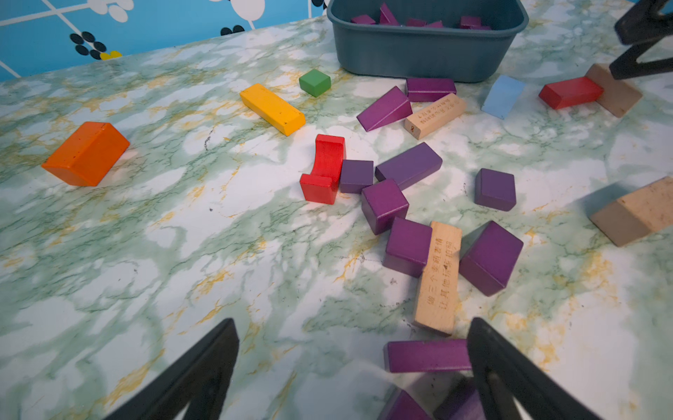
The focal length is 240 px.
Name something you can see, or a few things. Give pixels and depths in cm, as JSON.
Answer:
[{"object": "purple bar", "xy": [428, 355], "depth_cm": 13.6}]

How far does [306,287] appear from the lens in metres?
0.185

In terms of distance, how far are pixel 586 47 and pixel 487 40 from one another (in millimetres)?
243

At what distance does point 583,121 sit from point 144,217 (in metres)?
0.482

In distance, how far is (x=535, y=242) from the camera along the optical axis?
20.0 centimetres

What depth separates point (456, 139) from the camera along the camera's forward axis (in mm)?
266

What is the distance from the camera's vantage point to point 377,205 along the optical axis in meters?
0.190

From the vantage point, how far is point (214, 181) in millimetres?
242

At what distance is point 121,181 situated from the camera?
244 millimetres

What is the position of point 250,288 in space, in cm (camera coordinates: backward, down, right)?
(-18.5, 6.7, -7.6)

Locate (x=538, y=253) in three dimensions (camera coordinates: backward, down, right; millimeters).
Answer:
(-195, 45, 158)

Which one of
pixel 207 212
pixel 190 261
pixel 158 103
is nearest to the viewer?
pixel 190 261

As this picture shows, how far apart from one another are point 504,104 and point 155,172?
0.392 metres

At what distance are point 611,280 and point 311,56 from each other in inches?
16.40

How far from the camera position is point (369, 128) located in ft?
0.901

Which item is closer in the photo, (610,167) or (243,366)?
(243,366)

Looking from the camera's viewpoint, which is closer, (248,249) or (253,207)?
(248,249)

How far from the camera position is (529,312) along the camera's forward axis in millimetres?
172
